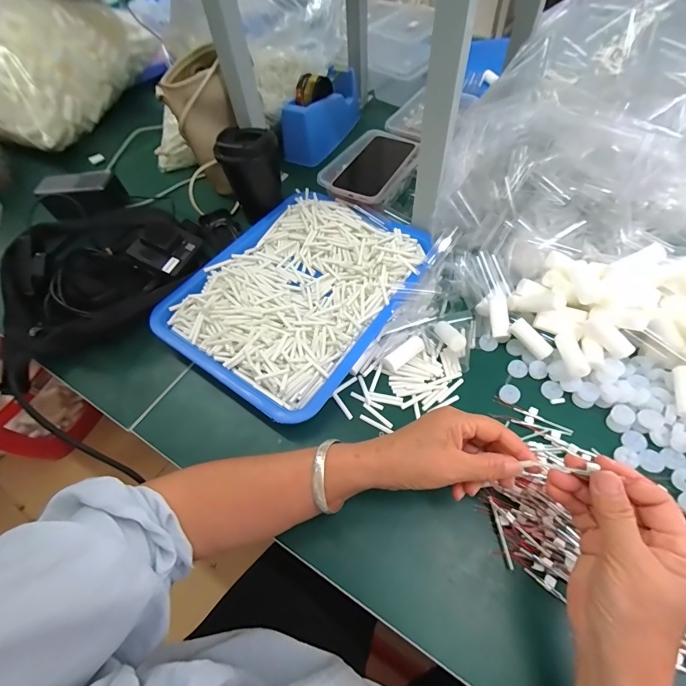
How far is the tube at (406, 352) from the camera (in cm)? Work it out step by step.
Edge pixels: (384, 368), (422, 339)
True size ≈ 5.5 cm
Apparent size = √((422 - 384)² + (368 - 339)²) = 48 px
Focal length ≈ 370 px
Distance from the camera = focal length × true size / apparent size = 370 × 5.5 / 48 = 42.4 cm
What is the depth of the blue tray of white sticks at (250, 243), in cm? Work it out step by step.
Edge pixels: (384, 215), (248, 403)
True size ≈ 31.0 cm
Apparent size = √((384 - 248)² + (403 - 215)²) = 232 px
Distance from the camera = focal length × true size / apparent size = 370 × 31.0 / 232 = 49.4 cm
